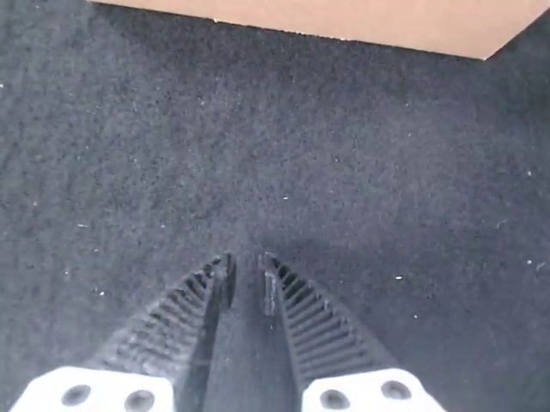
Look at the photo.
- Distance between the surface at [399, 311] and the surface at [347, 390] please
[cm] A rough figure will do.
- My estimate is 7 cm.
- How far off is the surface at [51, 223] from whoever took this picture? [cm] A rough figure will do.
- Roughly 14 cm from the viewpoint.
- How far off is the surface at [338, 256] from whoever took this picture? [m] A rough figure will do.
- Estimated at 0.14 m.
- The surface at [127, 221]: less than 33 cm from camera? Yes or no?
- yes
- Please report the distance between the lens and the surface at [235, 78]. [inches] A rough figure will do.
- The surface at [235, 78] sits about 6 in away.
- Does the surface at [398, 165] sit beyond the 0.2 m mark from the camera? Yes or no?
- no
